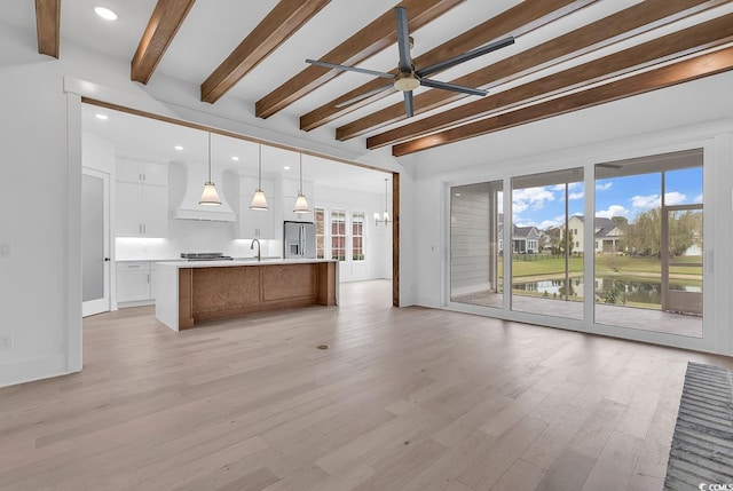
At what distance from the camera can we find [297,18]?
2557 mm

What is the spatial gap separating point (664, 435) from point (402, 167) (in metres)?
5.26

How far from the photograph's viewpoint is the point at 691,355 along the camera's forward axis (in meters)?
3.63

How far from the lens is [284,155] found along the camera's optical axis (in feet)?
22.8

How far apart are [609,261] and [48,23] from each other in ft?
20.1

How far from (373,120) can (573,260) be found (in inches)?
132

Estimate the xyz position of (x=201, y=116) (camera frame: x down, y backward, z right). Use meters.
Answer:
(-1.50, -4.05, -1.92)

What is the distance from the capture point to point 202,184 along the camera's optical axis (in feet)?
24.8

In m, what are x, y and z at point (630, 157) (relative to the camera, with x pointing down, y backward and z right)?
(-1.08, -4.26, 3.22)

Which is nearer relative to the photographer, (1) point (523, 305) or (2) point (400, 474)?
(2) point (400, 474)

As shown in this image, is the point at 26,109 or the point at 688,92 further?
the point at 688,92

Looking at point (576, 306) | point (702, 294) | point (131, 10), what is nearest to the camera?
point (131, 10)

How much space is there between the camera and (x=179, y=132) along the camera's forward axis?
5.56 metres

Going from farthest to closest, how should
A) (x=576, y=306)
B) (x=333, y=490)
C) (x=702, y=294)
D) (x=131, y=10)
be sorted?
1. (x=576, y=306)
2. (x=702, y=294)
3. (x=131, y=10)
4. (x=333, y=490)

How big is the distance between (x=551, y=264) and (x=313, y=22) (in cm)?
439

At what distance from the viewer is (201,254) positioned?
7.47 meters

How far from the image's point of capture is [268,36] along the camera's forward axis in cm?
278

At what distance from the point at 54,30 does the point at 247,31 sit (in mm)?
1456

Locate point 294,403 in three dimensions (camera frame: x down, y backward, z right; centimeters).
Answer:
(115, -254, -52)

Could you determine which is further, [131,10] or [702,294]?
[702,294]

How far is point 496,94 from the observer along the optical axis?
423 cm

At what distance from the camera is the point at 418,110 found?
14.2 ft

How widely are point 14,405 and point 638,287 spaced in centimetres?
623
